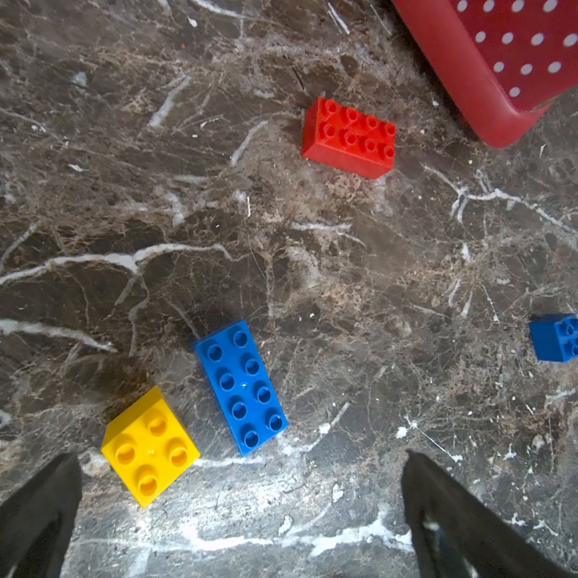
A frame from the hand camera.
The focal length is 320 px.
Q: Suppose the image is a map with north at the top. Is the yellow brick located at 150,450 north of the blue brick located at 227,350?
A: no
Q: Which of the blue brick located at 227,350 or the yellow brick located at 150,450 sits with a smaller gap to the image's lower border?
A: the yellow brick
